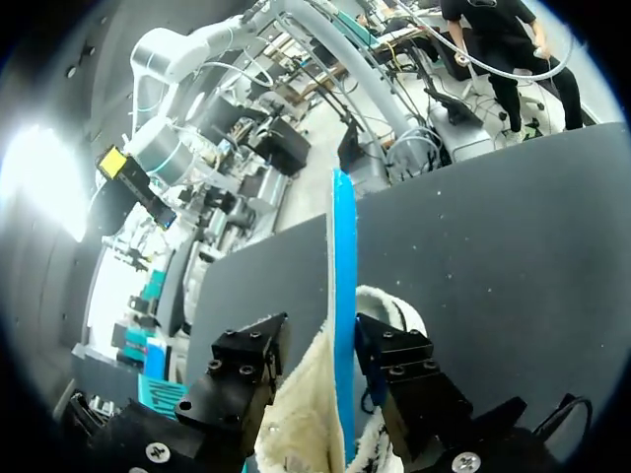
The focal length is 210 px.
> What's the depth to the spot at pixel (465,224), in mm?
158 mm
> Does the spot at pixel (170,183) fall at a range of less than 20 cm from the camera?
Nope
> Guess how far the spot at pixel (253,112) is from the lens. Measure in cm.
280 cm
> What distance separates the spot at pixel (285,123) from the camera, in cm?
200 cm
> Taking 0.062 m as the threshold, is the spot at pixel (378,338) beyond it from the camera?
Yep
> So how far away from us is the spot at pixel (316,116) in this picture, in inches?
106 in
